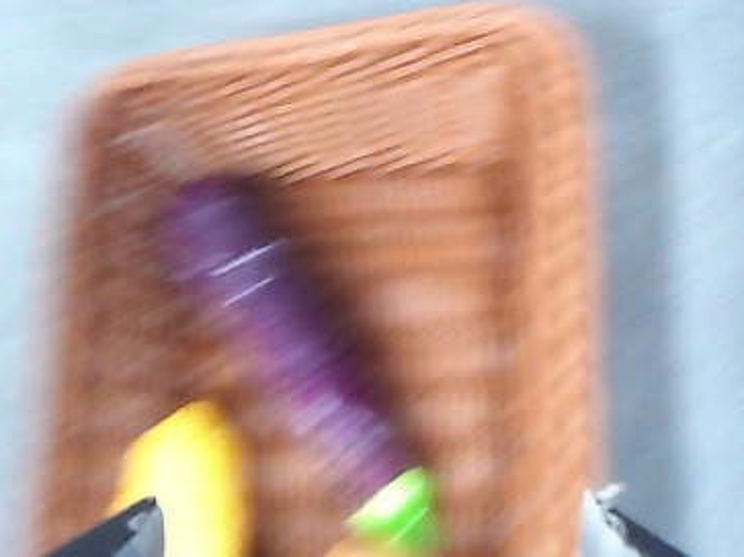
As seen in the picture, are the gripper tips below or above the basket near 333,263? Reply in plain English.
In the picture, the gripper tips are below the basket near 333,263.
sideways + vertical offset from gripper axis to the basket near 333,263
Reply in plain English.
Shift 0.022 m to the left and 0.030 m down.
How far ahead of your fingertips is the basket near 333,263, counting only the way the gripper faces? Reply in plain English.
0.235 m from the fingertips.
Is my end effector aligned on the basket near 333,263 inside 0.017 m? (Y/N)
N.
